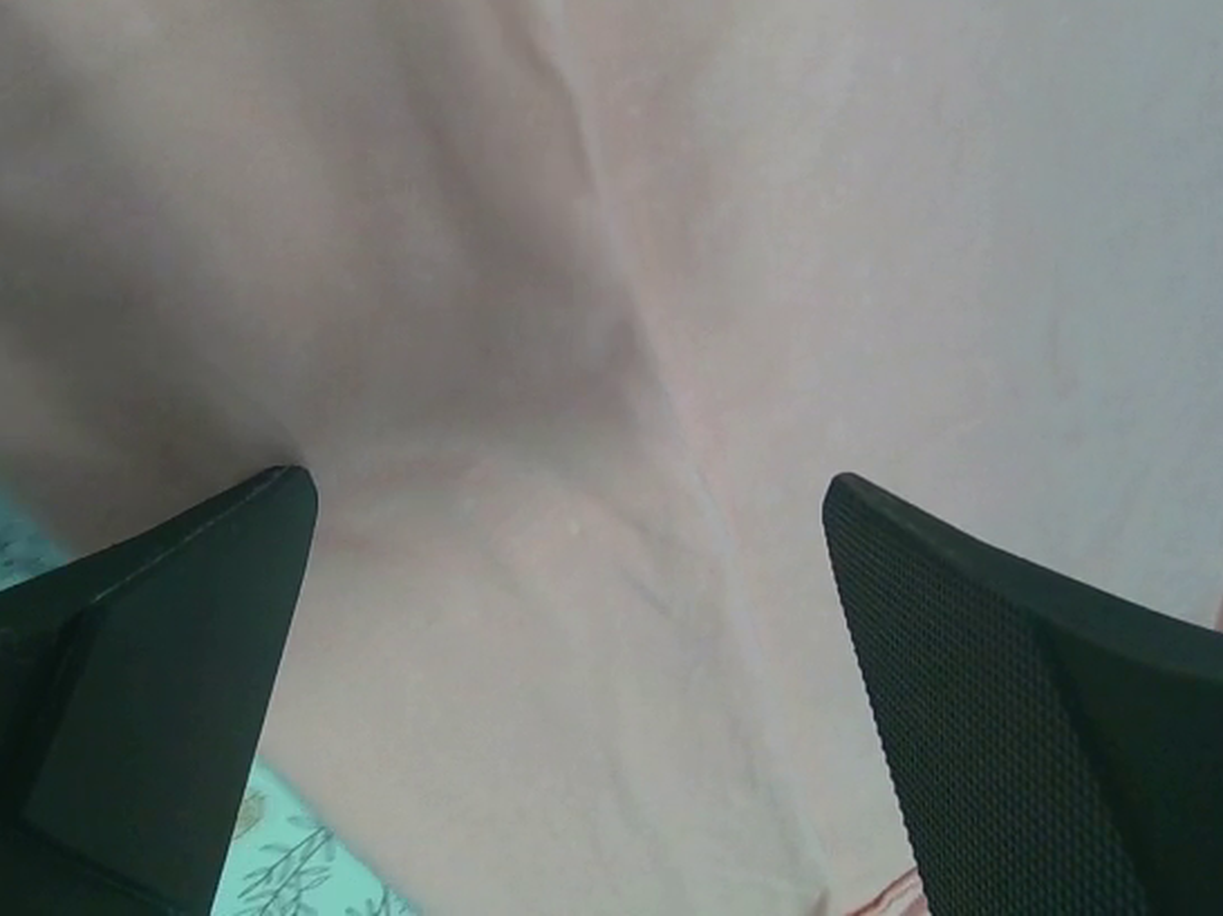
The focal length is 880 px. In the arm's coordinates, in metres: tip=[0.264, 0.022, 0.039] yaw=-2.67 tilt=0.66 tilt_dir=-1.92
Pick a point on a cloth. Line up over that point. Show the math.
Cloth: pixel (583, 198)
Where the gripper would land: (496, 428)
Error right in the image ~ 0.019 m
Error up in the image ~ 0.043 m
Image right, in the arm's axes = (cos(yaw), sin(yaw)) = (cos(-2.67), sin(-2.67)) = (-0.891, -0.454)
Image up, in the arm's axes = (-sin(yaw), cos(yaw)) = (0.454, -0.891)
Move = error right * image right + error up * image up = 0.019 * (-0.891, -0.454) + 0.043 * (0.454, -0.891) = (0.003, -0.047) m
New position = tip + move = (0.264, 0.022) + (0.003, -0.047) = (0.267, -0.025) m
Length of the move = sqrt(0.003**2 + (-0.047)**2) = 0.047 m
Lined up already (within 0.02 m)? 0.047 >= 0.02, so no
